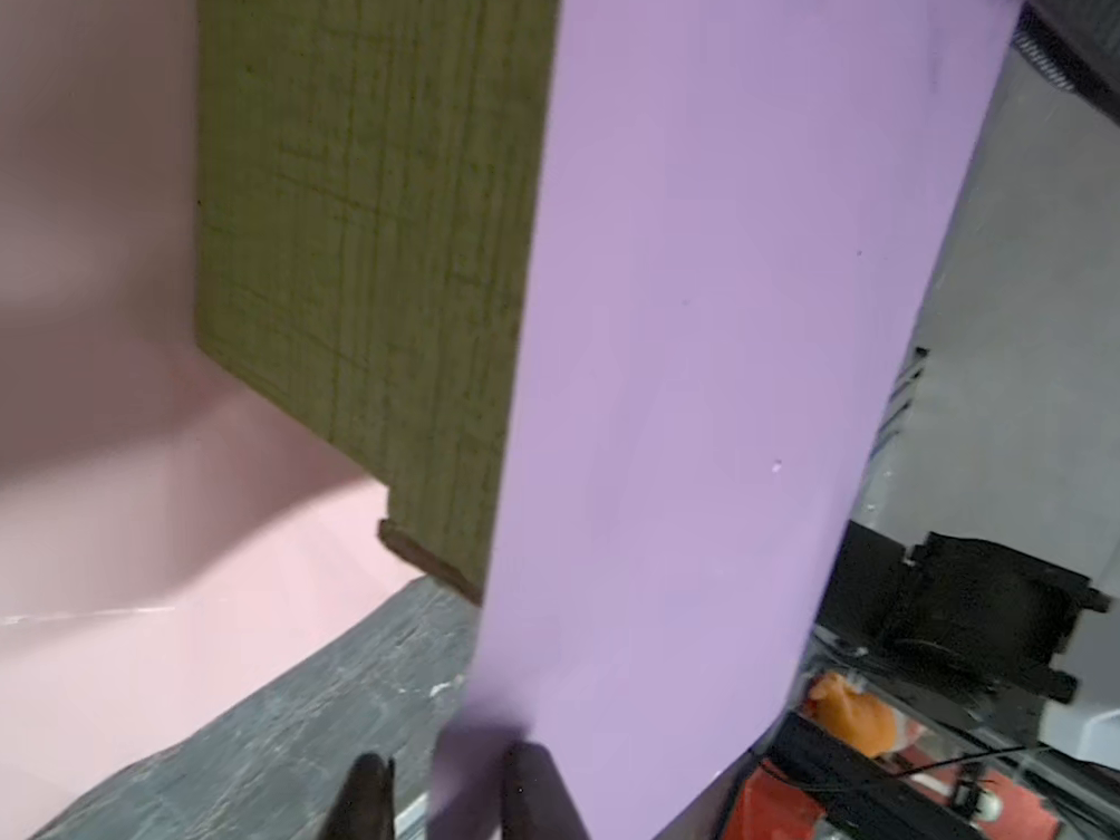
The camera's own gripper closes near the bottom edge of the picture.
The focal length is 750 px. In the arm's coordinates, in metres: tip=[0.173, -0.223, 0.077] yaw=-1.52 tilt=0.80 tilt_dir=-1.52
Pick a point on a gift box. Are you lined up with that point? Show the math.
Gift box: at (376, 118)
Where the gripper would land if it went straight down: (443, 802)
Gap right in the picture: about 0.008 m (measured in the arm's xy plane; from this camera angle, the point appears left of the landing spot)
Gap up in the picture: about 0.075 m
Picture right, in the arm's axes = (cos(yaw), sin(yaw)) = (cos(-1.52), sin(-1.52)) = (0.051, -0.999)
Picture up, in the arm's axes = (-sin(yaw), cos(yaw)) = (0.999, 0.051)
Move = gap right * picture right + gap up * picture up = 0.008 * (0.051, -0.999) + 0.075 * (0.999, 0.051) = (0.075, -0.004) m
Goal = tip + move = (0.173, -0.223) + (0.075, -0.004) = (0.248, -0.227) m
Distance to move = sqrt(0.075^2 + (-0.004)^2) = 0.075 m
Lined up (within 0.02 m)? 0.075 >= 0.02, so no
